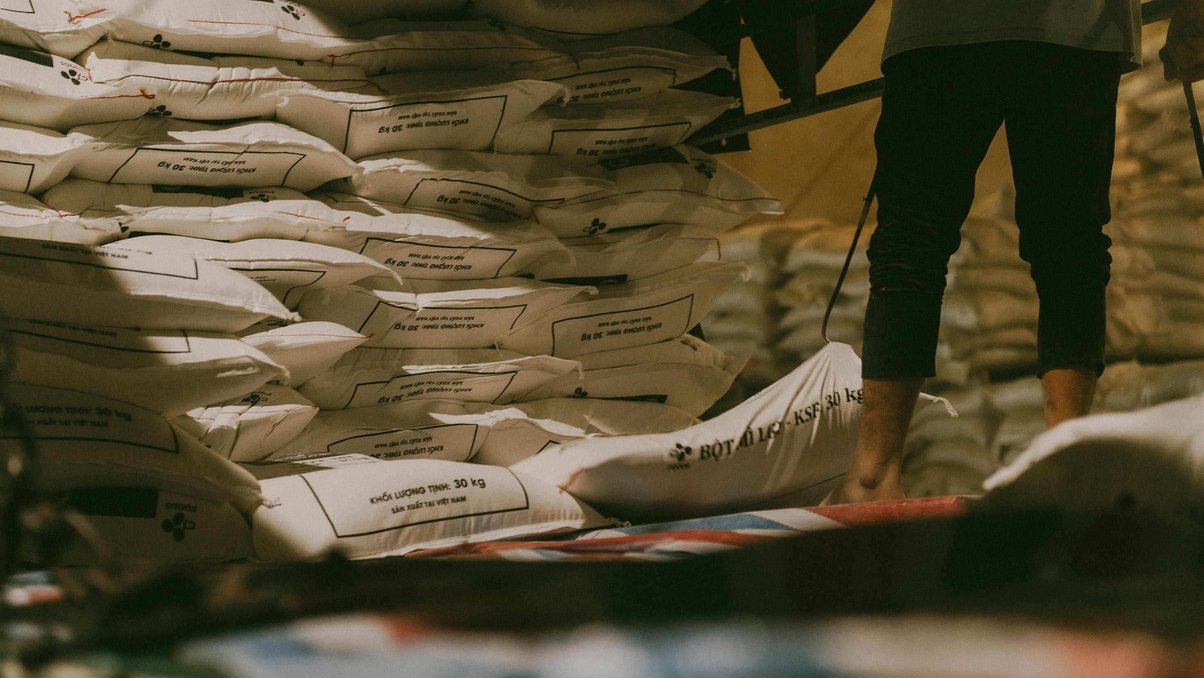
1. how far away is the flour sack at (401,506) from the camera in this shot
Around 1.609 m.
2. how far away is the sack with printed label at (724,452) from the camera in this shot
Around 1.826 m.
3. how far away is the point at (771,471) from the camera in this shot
Around 1.902 m.
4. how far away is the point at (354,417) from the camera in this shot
Around 2.277 m.
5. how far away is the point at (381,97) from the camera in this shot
Around 2.290 m.
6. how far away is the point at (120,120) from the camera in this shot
Around 2.070 m.
